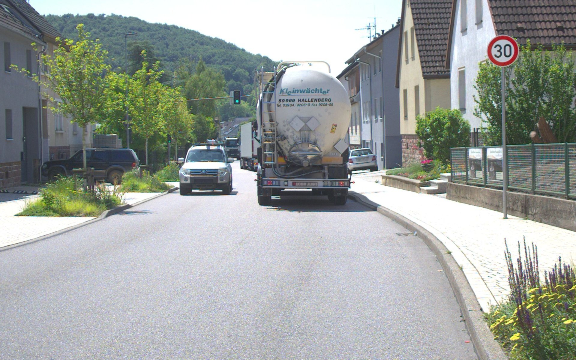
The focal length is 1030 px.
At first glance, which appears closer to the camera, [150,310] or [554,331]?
[554,331]

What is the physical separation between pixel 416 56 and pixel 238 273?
39.0 metres

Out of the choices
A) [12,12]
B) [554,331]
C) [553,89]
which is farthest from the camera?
[12,12]

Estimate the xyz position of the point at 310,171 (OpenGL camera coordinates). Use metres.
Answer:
(0.64, 0.13, -26.95)

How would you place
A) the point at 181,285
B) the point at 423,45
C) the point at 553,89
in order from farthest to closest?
1. the point at 423,45
2. the point at 553,89
3. the point at 181,285

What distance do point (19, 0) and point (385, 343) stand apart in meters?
44.1

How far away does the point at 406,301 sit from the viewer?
10451 millimetres

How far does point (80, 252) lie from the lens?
15412mm

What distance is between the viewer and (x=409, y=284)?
11.8m

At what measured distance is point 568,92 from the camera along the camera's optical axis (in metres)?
25.8

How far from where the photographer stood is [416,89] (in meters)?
51.4

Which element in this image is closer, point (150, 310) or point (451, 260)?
point (150, 310)

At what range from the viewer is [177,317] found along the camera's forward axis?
368 inches

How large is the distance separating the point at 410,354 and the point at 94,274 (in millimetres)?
5831

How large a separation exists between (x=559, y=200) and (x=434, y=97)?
27.7m

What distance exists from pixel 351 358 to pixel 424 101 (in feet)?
134

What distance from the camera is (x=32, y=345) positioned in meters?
8.03

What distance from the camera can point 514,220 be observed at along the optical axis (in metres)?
18.8

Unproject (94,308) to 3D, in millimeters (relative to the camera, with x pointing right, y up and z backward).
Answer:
(-1839, -1261, -9868)

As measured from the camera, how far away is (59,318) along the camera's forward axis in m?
9.40

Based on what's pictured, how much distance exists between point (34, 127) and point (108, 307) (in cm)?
4050

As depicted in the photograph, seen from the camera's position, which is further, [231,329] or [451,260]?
[451,260]

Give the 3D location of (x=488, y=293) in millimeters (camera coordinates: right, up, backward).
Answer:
(1998, -1150, -10150)
